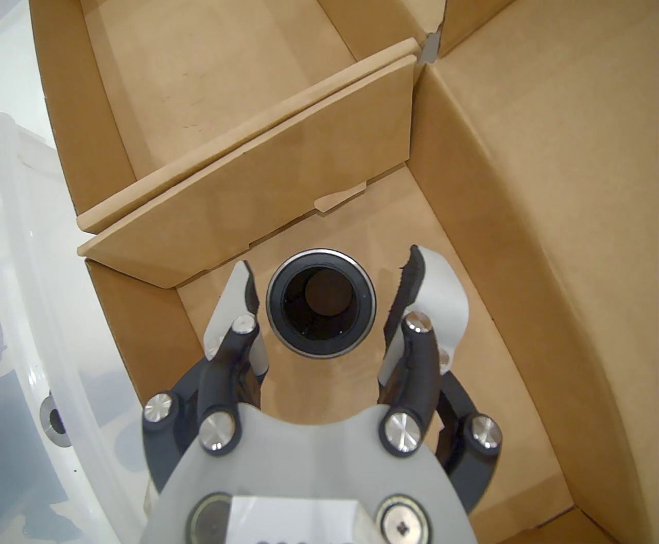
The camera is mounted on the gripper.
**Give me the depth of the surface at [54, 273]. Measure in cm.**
21.2 cm from the camera.

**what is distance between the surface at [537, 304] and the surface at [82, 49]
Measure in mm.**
That's roughly 398 mm.

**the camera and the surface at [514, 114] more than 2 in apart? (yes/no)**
Yes

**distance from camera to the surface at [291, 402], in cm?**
Roughly 18.0 cm.

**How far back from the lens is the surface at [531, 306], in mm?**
The depth is 120 mm.

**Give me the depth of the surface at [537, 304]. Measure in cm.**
Depth: 11.5 cm.

